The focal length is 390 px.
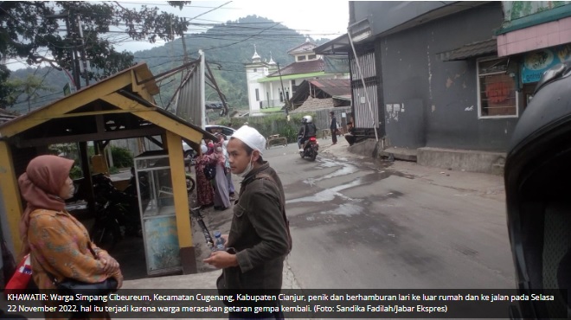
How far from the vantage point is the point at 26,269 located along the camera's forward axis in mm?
2342

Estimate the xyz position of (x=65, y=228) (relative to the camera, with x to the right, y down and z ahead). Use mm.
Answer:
(-1270, 397, 2277)

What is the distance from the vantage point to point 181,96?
10.8 metres

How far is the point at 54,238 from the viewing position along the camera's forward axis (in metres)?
2.22

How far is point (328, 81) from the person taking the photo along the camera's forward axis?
3459 centimetres

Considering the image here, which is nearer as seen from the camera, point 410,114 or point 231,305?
point 231,305

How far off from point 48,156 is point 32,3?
48.1 ft

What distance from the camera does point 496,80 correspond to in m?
9.49

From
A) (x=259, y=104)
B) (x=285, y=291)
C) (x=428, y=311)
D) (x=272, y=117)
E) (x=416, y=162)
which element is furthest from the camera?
(x=259, y=104)

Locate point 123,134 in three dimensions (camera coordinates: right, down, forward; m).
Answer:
(-2.28, -0.36, 5.54)

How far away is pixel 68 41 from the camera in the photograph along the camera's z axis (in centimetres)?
1451

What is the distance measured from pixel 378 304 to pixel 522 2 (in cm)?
724

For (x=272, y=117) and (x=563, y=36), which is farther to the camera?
(x=272, y=117)

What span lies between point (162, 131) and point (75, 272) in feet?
10.9

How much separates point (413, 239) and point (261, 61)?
4909 centimetres

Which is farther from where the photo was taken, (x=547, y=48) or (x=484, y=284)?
(x=547, y=48)

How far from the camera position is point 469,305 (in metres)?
3.63

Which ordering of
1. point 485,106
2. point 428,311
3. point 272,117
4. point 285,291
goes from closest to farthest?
1. point 428,311
2. point 285,291
3. point 485,106
4. point 272,117

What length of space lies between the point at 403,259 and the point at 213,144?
5.98 m

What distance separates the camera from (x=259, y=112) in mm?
42281

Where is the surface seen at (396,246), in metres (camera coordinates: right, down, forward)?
(1.49, 1.17, 5.29)

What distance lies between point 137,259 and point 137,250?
1.60 feet

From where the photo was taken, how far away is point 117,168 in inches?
752
